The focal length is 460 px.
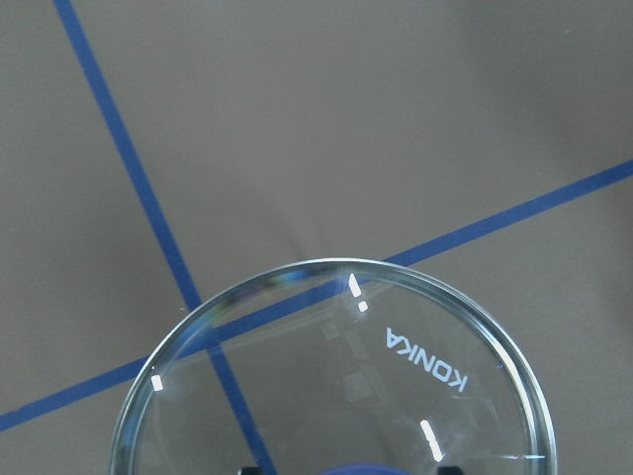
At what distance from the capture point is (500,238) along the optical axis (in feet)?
1.001

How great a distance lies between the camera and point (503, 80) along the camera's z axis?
0.982ft

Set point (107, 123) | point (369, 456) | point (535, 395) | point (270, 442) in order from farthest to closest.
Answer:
point (107, 123)
point (270, 442)
point (369, 456)
point (535, 395)

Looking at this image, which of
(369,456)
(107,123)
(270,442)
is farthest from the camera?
(107,123)

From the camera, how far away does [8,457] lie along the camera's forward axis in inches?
11.87

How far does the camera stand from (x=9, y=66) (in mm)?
287

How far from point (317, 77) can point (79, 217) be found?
0.177 m

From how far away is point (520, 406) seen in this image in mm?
212

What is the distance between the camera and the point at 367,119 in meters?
0.297

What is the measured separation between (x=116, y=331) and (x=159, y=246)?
0.062 m

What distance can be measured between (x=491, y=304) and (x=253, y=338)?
0.520 feet

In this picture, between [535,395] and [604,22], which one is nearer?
[535,395]

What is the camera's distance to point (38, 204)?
0.292 m

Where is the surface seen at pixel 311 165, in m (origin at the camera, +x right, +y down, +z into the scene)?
(-0.004, -0.048, 0.298)

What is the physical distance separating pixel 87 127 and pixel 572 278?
0.332 m

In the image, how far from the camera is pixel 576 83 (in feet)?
0.988

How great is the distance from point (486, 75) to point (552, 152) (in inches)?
2.65

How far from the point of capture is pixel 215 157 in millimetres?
295

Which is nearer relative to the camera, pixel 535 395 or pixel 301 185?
pixel 535 395

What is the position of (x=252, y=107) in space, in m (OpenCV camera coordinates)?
(-0.041, -0.085, 0.294)

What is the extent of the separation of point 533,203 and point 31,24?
1.121ft

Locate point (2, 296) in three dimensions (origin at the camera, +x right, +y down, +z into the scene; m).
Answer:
(-0.203, 0.037, 0.296)

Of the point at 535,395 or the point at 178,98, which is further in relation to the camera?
the point at 178,98
